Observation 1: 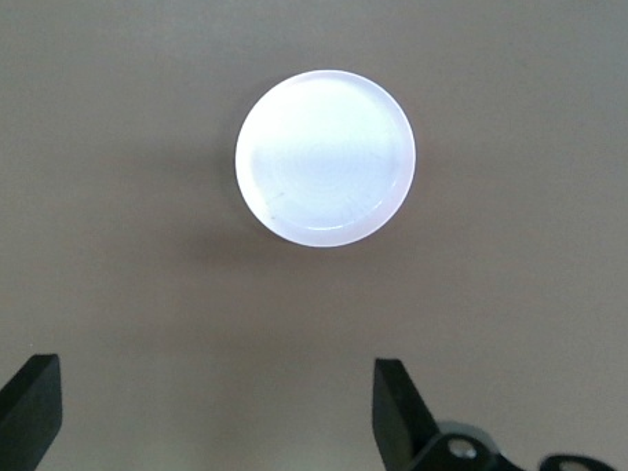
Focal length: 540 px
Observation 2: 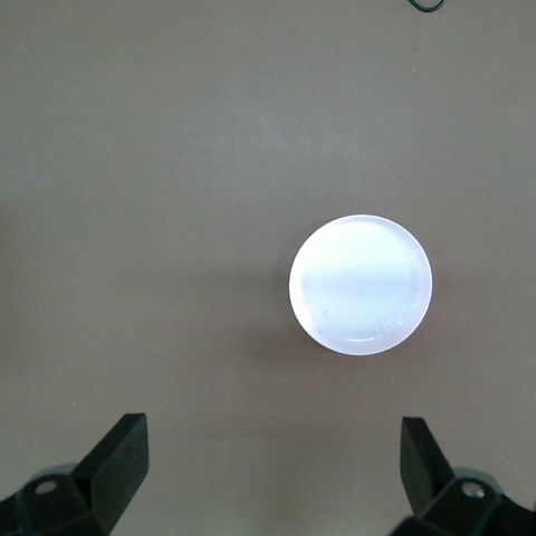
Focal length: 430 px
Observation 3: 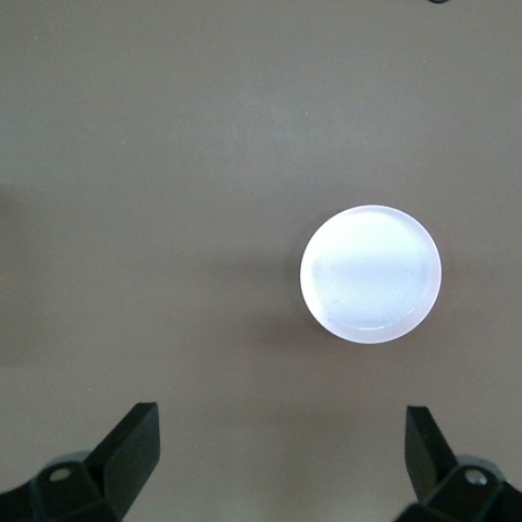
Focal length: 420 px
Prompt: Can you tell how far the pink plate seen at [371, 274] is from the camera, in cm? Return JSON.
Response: {"answer_cm": 56.3}

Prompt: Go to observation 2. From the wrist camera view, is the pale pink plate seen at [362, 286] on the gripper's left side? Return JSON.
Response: {"answer": false}

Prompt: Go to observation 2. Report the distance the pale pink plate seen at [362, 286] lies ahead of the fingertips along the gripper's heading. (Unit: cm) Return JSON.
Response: {"answer_cm": 40.7}

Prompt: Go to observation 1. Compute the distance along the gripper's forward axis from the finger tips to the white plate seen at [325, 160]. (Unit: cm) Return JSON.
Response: {"answer_cm": 40.1}

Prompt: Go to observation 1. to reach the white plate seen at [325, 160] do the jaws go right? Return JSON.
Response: {"answer": true}

